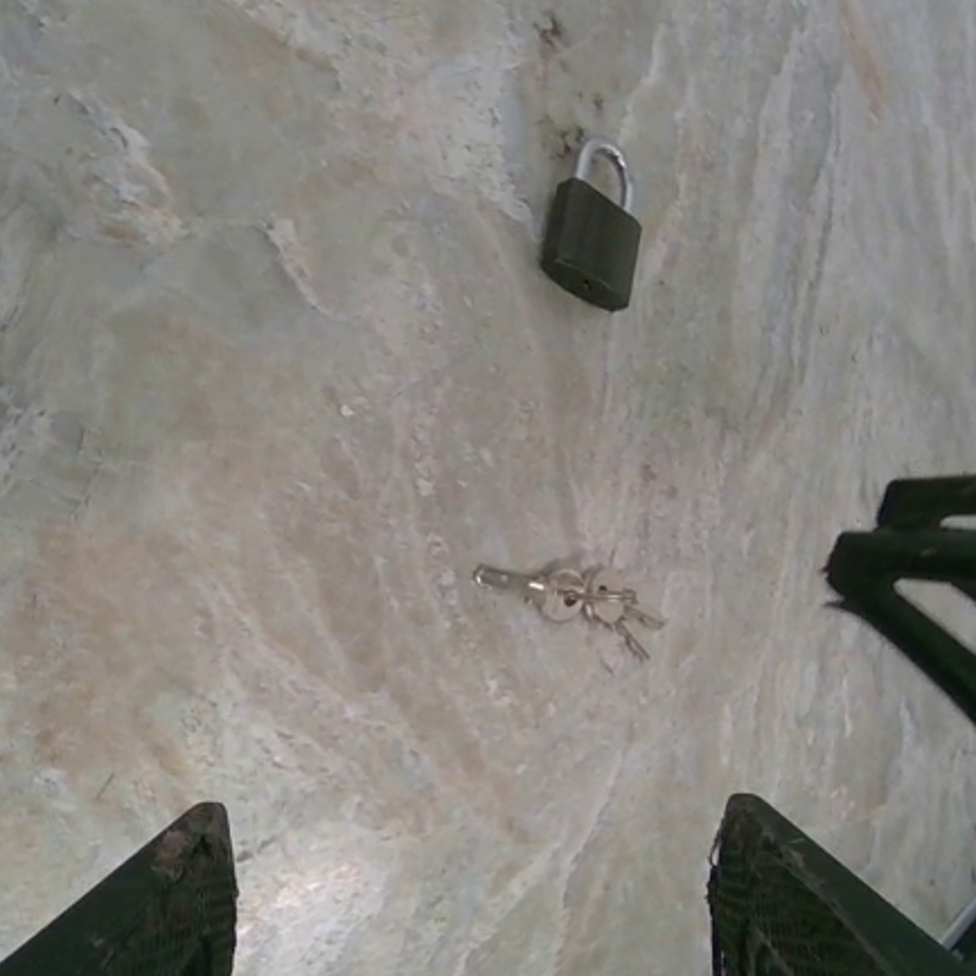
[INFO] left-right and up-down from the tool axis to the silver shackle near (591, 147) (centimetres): right 3.8 and up 5.7
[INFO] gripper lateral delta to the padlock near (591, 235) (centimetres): right 3.6
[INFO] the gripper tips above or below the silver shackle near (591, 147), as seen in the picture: below
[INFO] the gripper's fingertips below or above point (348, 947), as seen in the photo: above
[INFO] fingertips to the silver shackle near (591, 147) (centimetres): 23.7
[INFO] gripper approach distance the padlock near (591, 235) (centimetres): 20.6
